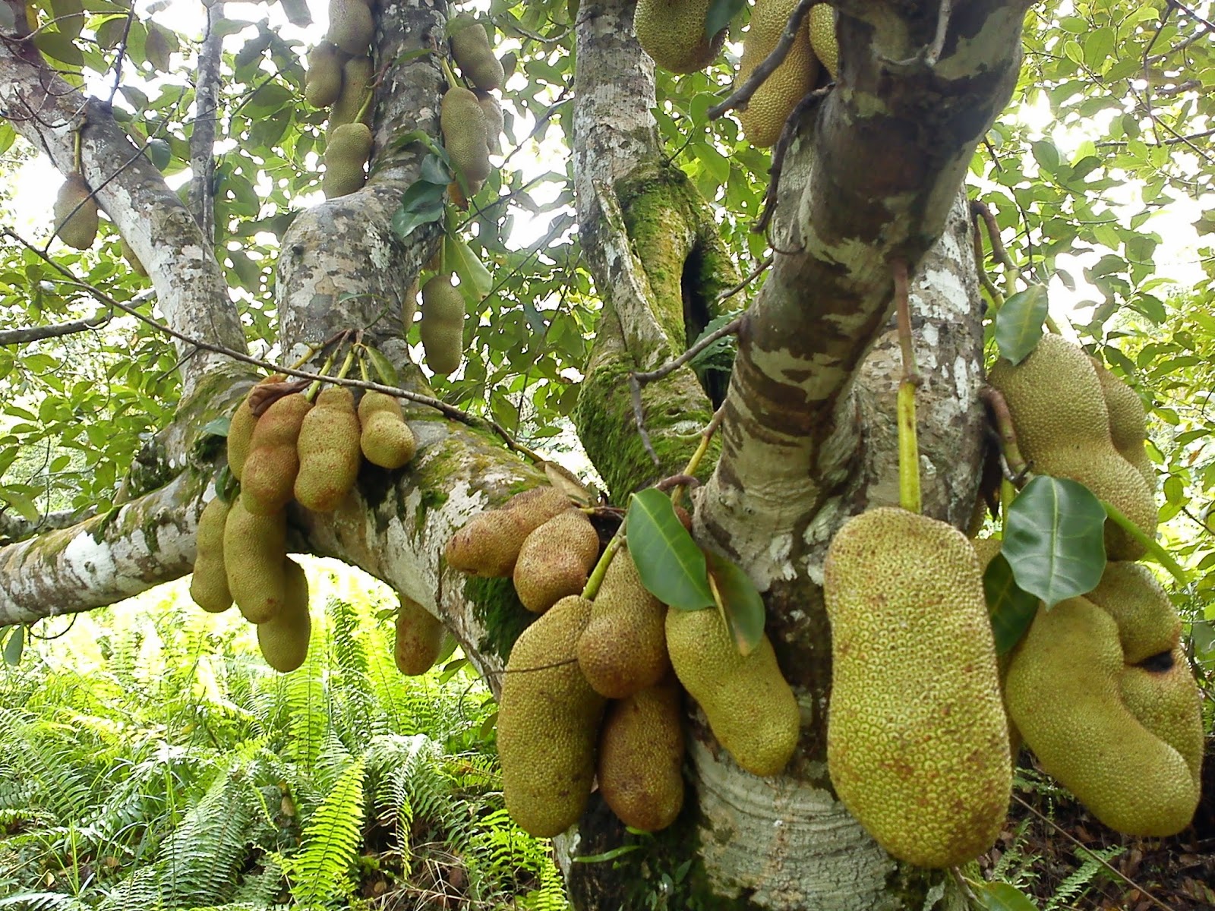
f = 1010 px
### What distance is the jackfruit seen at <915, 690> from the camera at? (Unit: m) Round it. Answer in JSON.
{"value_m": 0.92}

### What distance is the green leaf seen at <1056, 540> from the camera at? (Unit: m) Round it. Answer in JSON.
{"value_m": 1.03}

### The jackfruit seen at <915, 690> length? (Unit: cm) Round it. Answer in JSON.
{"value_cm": 34}

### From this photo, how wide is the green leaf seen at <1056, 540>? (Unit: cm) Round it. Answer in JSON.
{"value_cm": 10}

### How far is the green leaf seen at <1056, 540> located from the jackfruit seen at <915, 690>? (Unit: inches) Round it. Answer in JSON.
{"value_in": 10}

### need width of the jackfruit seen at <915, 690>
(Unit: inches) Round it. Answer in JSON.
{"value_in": 6}

